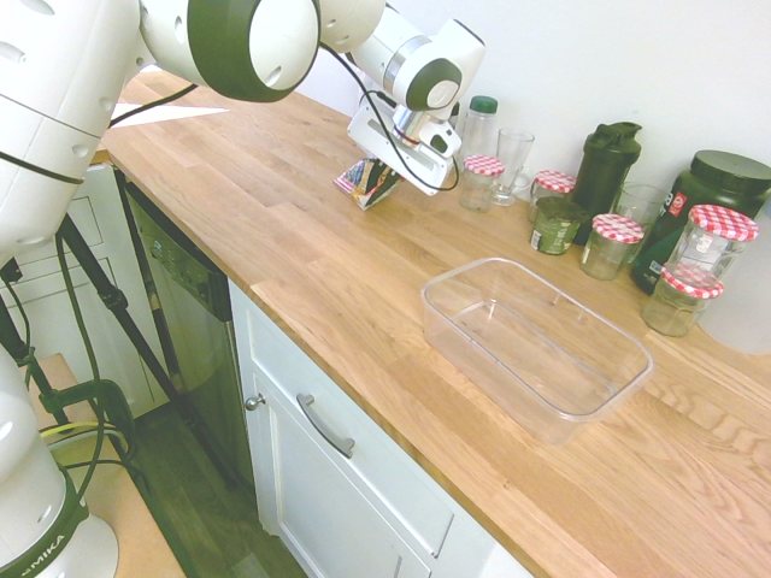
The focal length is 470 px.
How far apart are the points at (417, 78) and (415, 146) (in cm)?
17.1
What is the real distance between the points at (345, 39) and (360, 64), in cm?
24.8
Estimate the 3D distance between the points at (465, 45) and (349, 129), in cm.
25.1
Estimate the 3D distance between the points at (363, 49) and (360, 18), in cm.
24.3
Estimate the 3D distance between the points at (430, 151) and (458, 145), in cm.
5.4
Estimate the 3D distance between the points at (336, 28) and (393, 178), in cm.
41.5
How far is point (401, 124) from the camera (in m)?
0.773
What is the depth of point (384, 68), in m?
0.661
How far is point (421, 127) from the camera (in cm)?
76.4
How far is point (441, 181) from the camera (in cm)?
81.2
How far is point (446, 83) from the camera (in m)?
0.663
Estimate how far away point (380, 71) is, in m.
0.670
